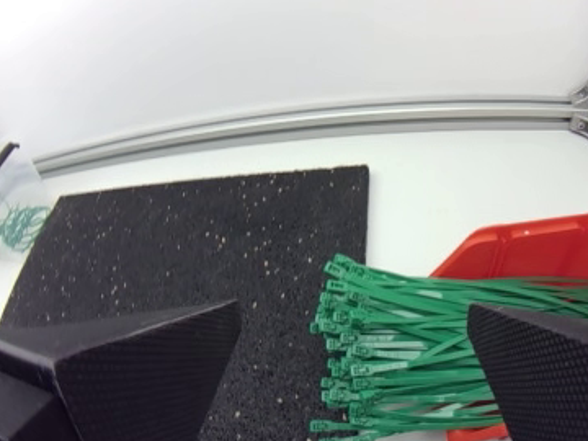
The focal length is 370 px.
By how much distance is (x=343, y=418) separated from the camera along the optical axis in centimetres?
28.4

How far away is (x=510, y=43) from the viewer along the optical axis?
1.337ft

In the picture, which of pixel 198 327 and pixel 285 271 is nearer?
pixel 198 327

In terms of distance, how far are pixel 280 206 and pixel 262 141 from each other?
0.16 metres

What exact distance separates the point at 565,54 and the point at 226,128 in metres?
0.53

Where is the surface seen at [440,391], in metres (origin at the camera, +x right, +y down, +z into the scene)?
(0.096, 0.119, 0.222)

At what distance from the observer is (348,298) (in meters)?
0.26

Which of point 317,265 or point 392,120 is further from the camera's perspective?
point 392,120

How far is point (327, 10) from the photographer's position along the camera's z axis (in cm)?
43.8

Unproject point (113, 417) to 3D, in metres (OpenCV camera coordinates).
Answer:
(-0.033, 0.034, 0.053)

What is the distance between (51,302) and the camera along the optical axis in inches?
18.41

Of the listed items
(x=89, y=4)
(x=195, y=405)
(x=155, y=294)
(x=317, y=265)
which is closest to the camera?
(x=195, y=405)

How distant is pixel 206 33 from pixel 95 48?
224mm

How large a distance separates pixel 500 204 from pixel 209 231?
0.36m

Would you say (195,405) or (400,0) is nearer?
(195,405)

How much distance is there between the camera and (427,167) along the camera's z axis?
1.508 ft

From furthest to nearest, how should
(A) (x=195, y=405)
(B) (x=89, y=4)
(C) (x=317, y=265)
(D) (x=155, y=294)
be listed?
(B) (x=89, y=4) > (D) (x=155, y=294) > (C) (x=317, y=265) > (A) (x=195, y=405)

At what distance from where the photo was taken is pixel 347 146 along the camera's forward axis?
0.53 meters

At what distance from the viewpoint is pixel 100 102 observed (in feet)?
2.04

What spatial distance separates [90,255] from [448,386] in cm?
50.8

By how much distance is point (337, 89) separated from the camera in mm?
532

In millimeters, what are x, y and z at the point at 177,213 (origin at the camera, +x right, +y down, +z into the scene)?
(-166, -10, 509)

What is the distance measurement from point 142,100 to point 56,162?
11.90 inches
